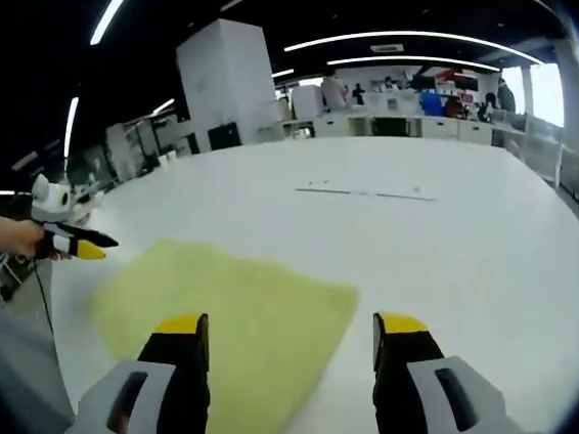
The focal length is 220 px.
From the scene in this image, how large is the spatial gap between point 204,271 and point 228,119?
293.7 centimetres

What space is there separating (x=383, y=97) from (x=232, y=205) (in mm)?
2107

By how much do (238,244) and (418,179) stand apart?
15.56 inches

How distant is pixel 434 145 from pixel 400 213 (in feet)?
1.797

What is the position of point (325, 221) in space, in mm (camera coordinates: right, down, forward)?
(58, 7, 341)

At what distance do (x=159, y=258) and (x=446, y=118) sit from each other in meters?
2.342

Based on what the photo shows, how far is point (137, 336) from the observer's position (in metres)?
0.184

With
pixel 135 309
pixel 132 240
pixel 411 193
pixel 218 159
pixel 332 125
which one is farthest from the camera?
pixel 332 125

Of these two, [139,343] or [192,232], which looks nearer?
[139,343]

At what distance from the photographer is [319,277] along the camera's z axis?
0.239 m

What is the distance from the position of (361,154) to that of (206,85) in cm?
297.4

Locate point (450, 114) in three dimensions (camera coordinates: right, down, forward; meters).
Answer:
(1.596, -1.033, 1.527)

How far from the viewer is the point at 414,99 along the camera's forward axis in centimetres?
171.1

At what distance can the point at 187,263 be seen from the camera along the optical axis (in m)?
0.294

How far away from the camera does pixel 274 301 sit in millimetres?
211

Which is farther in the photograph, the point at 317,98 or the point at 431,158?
the point at 317,98

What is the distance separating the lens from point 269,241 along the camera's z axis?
32.3 centimetres

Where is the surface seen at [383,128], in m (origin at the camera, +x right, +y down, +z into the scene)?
(1.341, -1.278, 2.728)

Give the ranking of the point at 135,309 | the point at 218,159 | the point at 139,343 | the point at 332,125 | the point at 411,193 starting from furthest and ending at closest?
1. the point at 332,125
2. the point at 218,159
3. the point at 411,193
4. the point at 135,309
5. the point at 139,343

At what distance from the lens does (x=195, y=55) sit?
2369 mm

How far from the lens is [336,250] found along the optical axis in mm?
277

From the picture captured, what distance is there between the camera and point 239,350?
16.4 cm

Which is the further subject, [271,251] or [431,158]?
[431,158]
